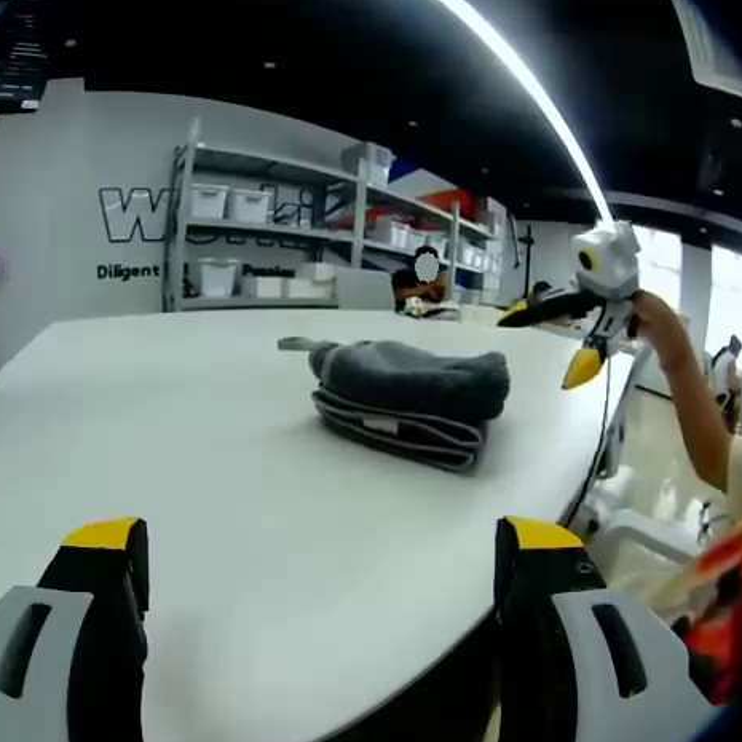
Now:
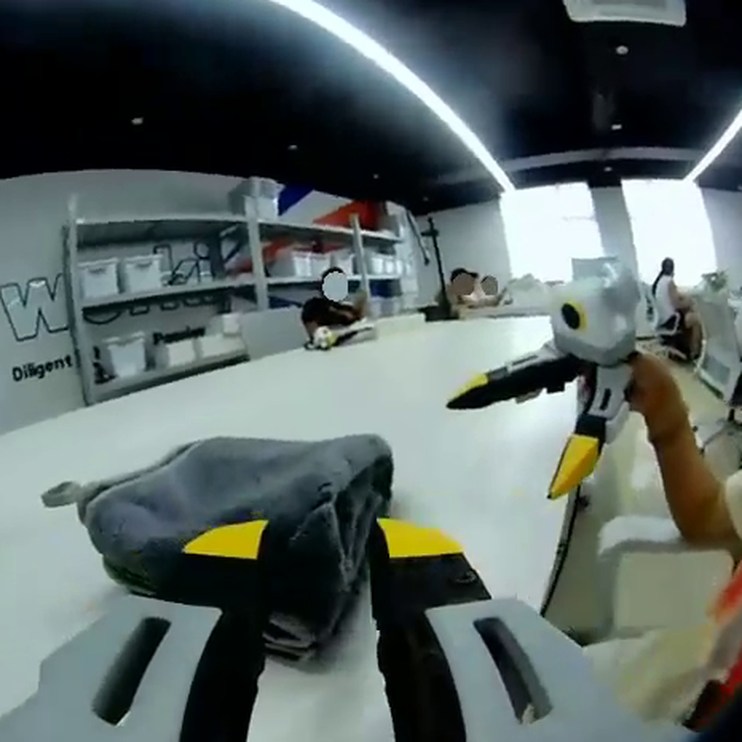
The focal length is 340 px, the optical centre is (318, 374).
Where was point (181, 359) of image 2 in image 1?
[268, 294]
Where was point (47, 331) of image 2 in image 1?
[141, 238]
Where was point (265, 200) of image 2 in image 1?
[377, 167]
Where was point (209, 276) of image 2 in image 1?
[309, 224]
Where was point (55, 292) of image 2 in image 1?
[156, 205]
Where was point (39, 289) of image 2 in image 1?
[141, 199]
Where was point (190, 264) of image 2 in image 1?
[293, 208]
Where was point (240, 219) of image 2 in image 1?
[350, 178]
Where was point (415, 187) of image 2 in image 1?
[519, 191]
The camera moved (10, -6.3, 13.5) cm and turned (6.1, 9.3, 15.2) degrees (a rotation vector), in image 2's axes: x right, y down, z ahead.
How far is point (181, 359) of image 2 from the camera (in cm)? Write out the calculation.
In image 1: (268, 294)
Lens distortion: too large to triangulate
Estimated depth ~ 233.8 cm
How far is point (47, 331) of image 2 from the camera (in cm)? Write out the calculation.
In image 1: (141, 238)
Lens distortion: too large to triangulate
Estimated depth ~ 195.1 cm
